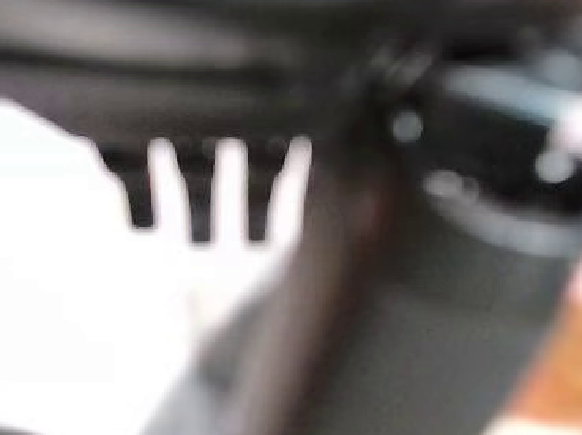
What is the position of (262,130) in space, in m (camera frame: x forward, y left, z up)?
(0.067, 0.004, 0.012)

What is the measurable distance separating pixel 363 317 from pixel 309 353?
0.01 meters

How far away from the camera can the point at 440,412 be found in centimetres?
6.7

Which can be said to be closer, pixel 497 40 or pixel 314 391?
pixel 497 40

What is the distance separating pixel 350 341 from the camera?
0.224ft

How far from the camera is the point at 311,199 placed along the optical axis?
3.20 inches

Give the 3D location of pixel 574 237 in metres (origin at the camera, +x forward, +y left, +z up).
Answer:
(0.051, -0.028, -0.002)

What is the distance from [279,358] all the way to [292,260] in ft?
0.06

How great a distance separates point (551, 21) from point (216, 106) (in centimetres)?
3.4

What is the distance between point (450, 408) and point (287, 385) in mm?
26

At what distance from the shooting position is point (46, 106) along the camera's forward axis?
0.06m

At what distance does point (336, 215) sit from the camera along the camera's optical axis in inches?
2.66

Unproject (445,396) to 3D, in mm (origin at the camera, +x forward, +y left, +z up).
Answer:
(65, -21, -25)

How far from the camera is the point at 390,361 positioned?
67mm

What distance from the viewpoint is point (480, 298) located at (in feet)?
0.19

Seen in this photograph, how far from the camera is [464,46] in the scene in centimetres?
5.4

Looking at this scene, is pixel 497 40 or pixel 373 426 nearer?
pixel 497 40

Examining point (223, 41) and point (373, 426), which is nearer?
point (223, 41)

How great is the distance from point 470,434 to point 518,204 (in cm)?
3.6

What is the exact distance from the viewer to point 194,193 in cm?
13.9
